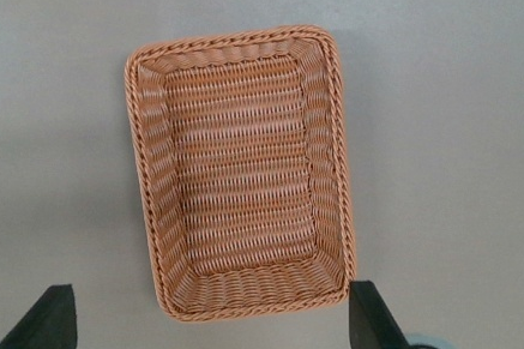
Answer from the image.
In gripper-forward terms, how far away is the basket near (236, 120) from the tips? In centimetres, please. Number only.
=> 42.6
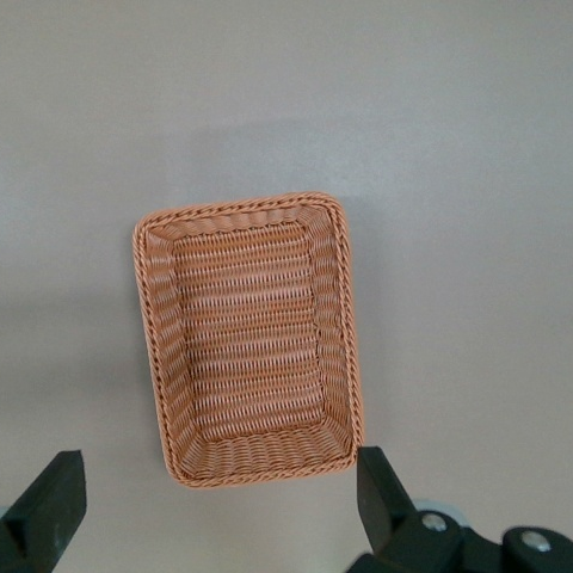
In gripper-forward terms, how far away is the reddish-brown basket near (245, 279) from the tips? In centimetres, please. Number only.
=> 42.5
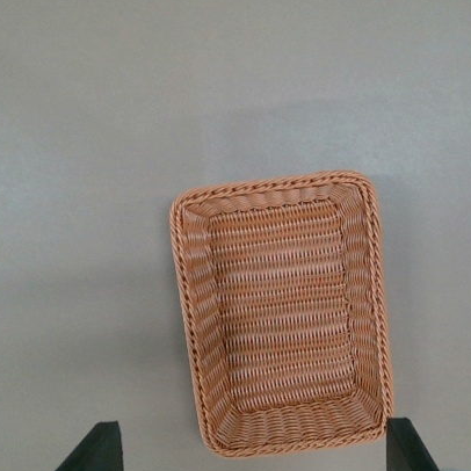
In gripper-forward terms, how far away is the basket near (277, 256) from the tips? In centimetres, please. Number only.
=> 42.5
